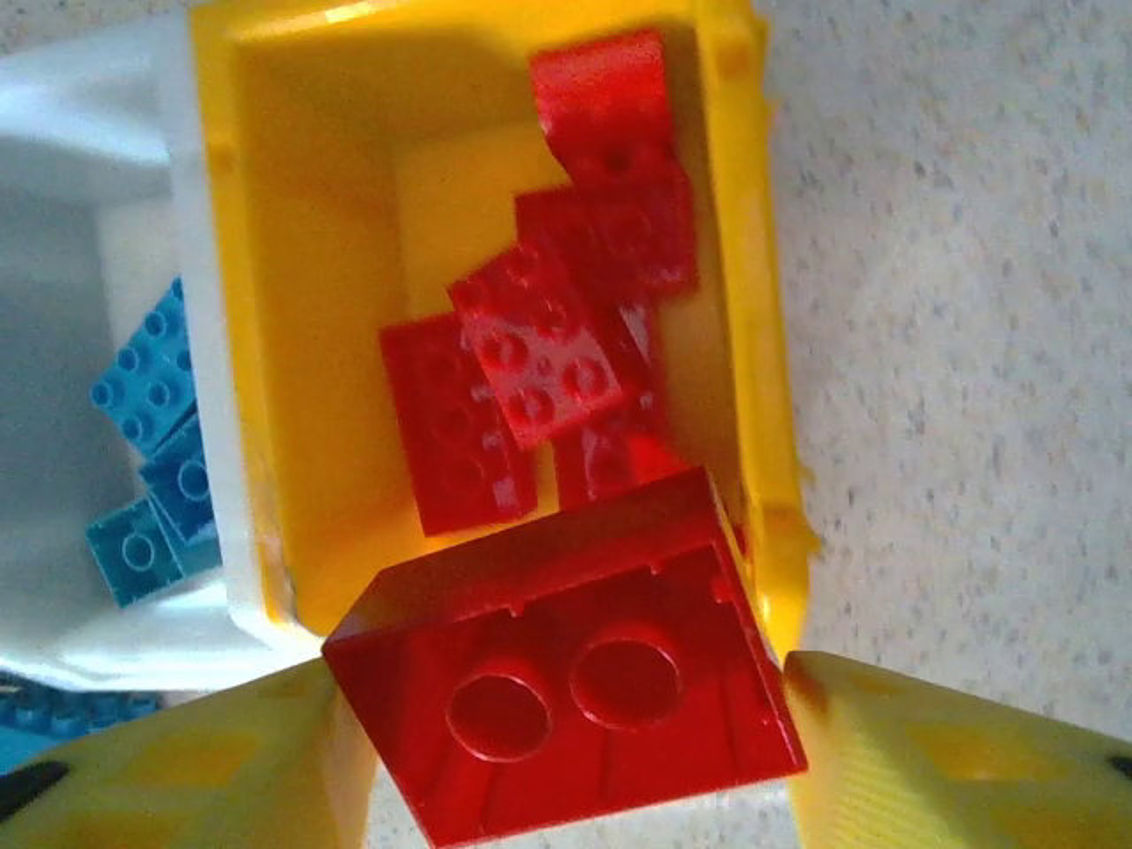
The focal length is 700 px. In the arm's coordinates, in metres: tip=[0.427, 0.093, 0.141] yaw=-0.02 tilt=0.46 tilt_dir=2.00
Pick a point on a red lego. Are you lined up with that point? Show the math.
Red lego: at (566, 690)
Spot straight below the gripper: (578, 688)
Gap right in the picture: about 0.000 m
Gap up in the picture: about 0.004 m
Picture right, in the arm's axes = (cos(yaw), sin(yaw)) = (cos(-0.02), sin(-0.02)) = (1.000, -0.020)
Picture up, in the arm's axes = (-sin(yaw), cos(yaw)) = (0.020, 1.000)
Move = gap right * picture right + gap up * picture up = 0.000 * (1.000, -0.020) + 0.004 * (0.020, 1.000) = (0.000, 0.004) m
Target = tip + move = (0.427, 0.093) + (0.000, 0.004) = (0.427, 0.097) m
Length of the move = sqrt(0.000^2 + 0.004^2) = 0.004 m
Lined up (within 0.02 m)? 0.004 < 0.02, so yes
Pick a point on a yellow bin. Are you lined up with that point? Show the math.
Yellow bin: at (757, 354)
Spot straight below the gripper: (578, 688)
Gap right in the picture: about 0.025 m
Gap up in the picture: about 0.048 m
Picture right, in the arm's axes = (cos(yaw), sin(yaw)) = (cos(-0.02), sin(-0.02)) = (1.000, -0.020)
Picture up, in the arm's axes = (-sin(yaw), cos(yaw)) = (0.020, 1.000)
Move = gap right * picture right + gap up * picture up = 0.025 * (1.000, -0.020) + 0.048 * (0.020, 1.000) = (0.026, 0.048) m
Target = tip + move = (0.427, 0.093) + (0.026, 0.048) = (0.453, 0.141) m
Length of the move = sqrt(0.026^2 + 0.048^2) = 0.055 m
Lined up (within 0.02 m)? 0.055 >= 0.02, so no
